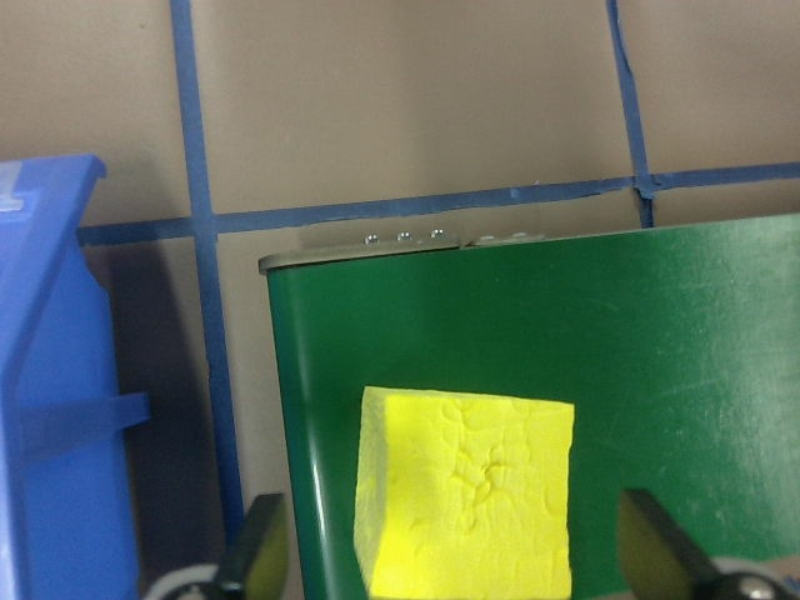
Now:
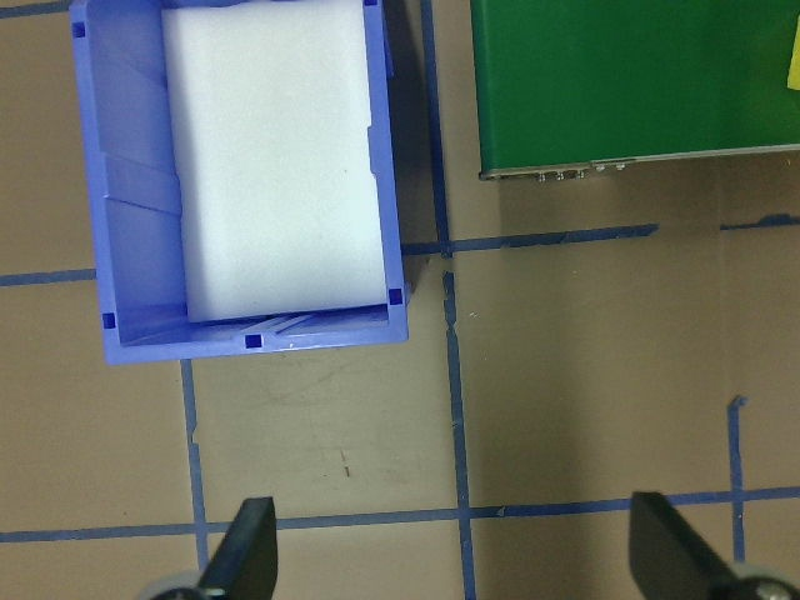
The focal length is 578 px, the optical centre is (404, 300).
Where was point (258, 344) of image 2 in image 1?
out of view
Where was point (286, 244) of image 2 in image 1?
out of view
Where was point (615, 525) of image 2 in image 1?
out of view
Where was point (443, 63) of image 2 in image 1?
[240, 378]
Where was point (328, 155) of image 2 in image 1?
out of view
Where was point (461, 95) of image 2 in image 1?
[276, 432]
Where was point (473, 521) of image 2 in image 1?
out of view
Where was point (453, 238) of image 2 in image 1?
out of view
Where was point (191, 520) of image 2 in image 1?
out of view
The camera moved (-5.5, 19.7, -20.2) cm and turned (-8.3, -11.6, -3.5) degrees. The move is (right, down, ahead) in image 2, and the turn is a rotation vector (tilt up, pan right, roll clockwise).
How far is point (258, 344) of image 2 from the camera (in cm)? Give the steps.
In image 1: out of view, so can't triangulate
Estimated depth ≈ 38.1 cm
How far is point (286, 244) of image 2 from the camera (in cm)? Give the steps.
In image 1: out of view, so can't triangulate
Estimated depth ≈ 48.4 cm
